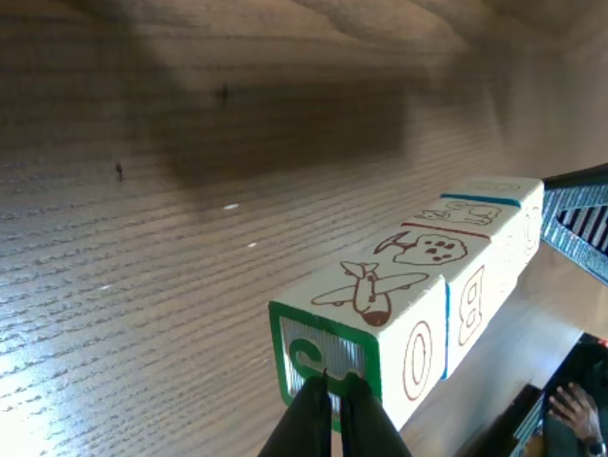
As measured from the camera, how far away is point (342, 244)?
20.0 cm

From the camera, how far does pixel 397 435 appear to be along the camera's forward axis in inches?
2.65

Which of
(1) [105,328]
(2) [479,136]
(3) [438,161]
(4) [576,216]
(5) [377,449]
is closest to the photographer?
(5) [377,449]

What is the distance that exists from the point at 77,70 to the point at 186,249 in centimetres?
5.7

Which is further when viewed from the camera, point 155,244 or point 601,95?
point 601,95

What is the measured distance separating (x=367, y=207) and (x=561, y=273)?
0.430 metres

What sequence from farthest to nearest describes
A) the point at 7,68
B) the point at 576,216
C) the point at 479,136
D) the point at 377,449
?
the point at 479,136
the point at 576,216
the point at 7,68
the point at 377,449

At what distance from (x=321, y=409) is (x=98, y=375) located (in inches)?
3.32

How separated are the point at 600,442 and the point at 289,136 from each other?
184.7 cm

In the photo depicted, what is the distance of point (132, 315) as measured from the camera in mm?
137

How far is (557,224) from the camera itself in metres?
0.177

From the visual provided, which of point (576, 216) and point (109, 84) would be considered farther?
point (576, 216)

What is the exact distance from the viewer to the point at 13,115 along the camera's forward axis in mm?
104

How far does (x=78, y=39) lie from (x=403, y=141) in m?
0.142

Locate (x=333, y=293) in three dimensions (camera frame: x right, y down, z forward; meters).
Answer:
(0.007, 0.015, 0.104)

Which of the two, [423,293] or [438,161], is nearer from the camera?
[423,293]

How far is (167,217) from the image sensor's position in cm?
13.7

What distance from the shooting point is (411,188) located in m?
0.228

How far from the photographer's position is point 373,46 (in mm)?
180

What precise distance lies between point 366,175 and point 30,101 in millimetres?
128

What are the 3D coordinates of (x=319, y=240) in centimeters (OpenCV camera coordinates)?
(0.7, 0.5, 18.8)

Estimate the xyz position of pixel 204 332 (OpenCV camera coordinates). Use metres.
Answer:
(-0.033, 0.035, 0.158)

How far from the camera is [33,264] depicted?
115mm
